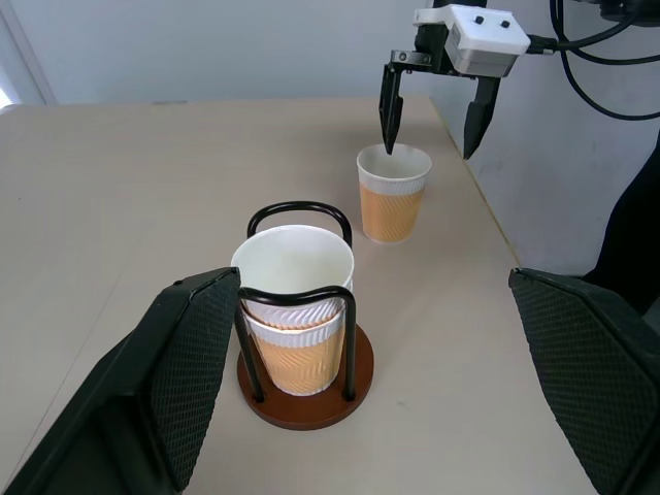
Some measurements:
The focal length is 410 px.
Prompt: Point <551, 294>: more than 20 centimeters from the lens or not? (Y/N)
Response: N.

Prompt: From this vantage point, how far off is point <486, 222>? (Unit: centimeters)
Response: The depth is 43.9 centimeters.

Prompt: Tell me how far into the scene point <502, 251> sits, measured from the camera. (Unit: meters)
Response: Estimated at 0.406 meters.

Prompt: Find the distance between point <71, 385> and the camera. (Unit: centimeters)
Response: The depth is 30.3 centimeters.

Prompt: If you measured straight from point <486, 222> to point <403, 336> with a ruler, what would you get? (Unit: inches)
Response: Roughly 7.2 inches.

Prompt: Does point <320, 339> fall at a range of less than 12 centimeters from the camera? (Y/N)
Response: N.

